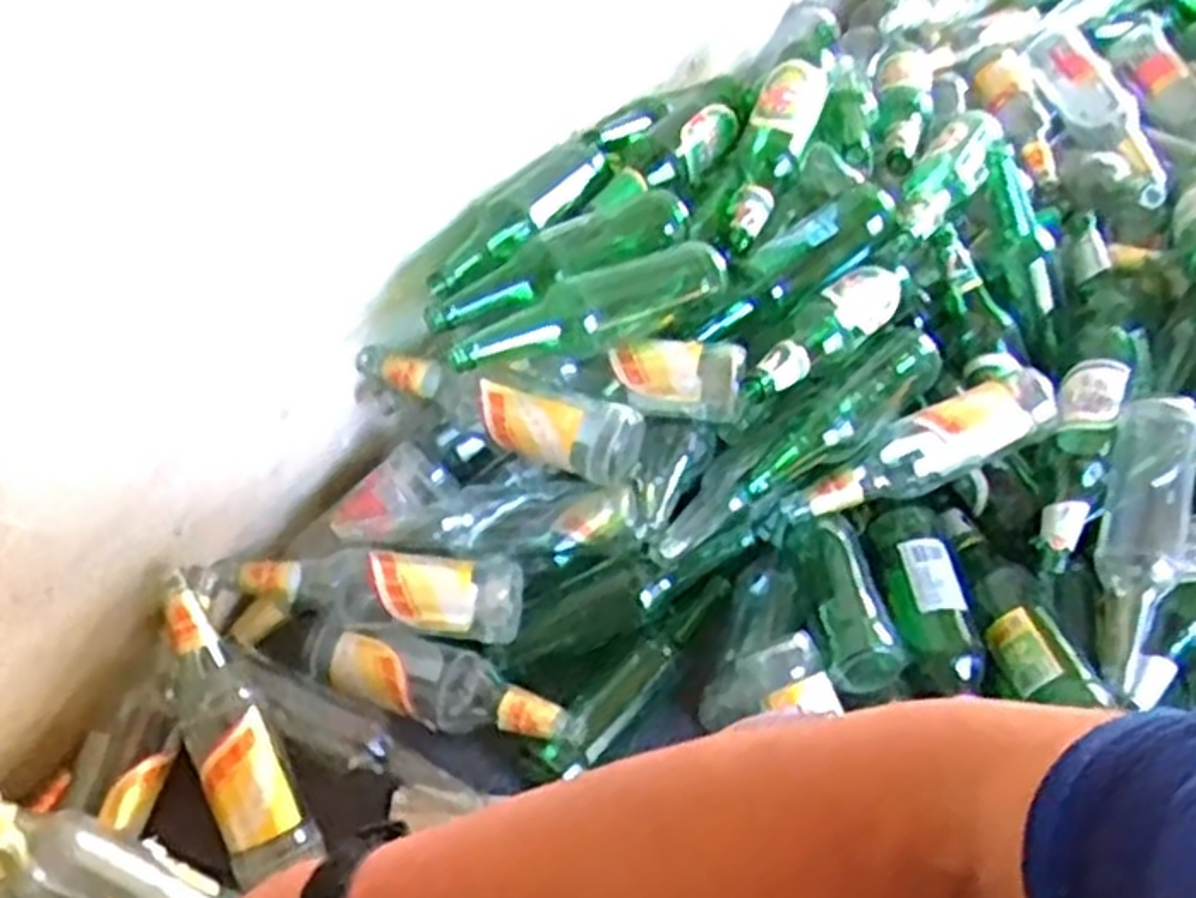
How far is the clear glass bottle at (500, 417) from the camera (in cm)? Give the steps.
Edges: (355, 365), (643, 441)
True size ≈ 25.6 cm
Apparent size = √((643 − 355)² + (441 − 365)²) = 298 px
Focal length ≈ 1120 px
Distance = focal length × true size ÷ apparent size = 1120 × 25.6 ÷ 298 = 96.2 cm
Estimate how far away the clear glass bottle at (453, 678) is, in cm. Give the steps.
Edges: (300, 654), (574, 733)
True size ≈ 24.2 cm
Apparent size = √((574 − 300)² + (733 − 654)²) = 285 px
Distance = focal length × true size ÷ apparent size = 1120 × 24.2 ÷ 285 = 95.1 cm
